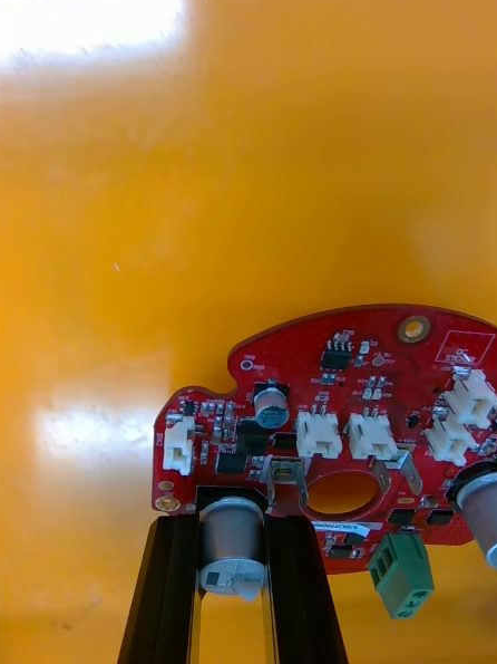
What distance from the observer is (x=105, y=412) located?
117mm

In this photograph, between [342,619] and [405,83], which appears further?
[342,619]

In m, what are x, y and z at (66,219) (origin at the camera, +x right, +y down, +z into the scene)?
(-0.040, -0.025, 0.095)

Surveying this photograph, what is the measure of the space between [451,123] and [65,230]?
0.283ft

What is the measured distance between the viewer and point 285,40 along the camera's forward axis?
0.08m

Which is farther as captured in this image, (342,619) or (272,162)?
(342,619)

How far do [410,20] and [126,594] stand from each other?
18.0 centimetres

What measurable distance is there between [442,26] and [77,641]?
214 millimetres

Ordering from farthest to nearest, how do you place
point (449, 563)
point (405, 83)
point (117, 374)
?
point (449, 563), point (117, 374), point (405, 83)

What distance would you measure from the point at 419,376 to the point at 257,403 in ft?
0.12

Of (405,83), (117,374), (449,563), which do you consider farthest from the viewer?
(449,563)

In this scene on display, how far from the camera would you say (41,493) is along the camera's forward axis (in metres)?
0.13

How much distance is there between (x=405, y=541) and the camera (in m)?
0.12

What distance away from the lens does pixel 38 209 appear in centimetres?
9.3

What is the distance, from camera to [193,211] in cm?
9.6

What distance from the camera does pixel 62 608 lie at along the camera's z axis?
0.15 metres

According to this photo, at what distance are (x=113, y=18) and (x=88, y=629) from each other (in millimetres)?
187

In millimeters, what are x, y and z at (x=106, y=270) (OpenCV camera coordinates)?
(-33, -14, 100)

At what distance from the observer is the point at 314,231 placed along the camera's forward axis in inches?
3.90

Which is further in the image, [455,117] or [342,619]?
[342,619]

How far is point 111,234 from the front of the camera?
9.7cm

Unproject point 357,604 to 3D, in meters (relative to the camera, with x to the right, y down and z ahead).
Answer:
(0.039, 0.097, 0.158)

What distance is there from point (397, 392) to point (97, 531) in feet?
0.33
